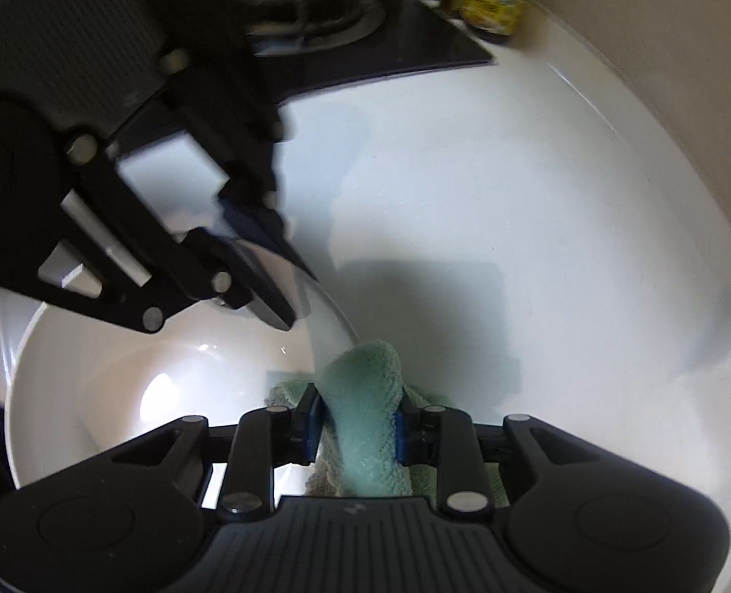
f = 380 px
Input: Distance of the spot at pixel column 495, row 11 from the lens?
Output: 34.6 centimetres
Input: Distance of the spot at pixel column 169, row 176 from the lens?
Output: 25.7 centimetres
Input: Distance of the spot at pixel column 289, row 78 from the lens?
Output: 30.4 centimetres
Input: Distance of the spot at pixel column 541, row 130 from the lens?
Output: 33.2 centimetres
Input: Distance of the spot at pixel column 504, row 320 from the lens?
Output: 25.1 centimetres
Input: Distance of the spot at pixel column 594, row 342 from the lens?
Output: 25.5 centimetres
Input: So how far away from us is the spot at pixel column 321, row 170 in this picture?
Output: 27.5 centimetres
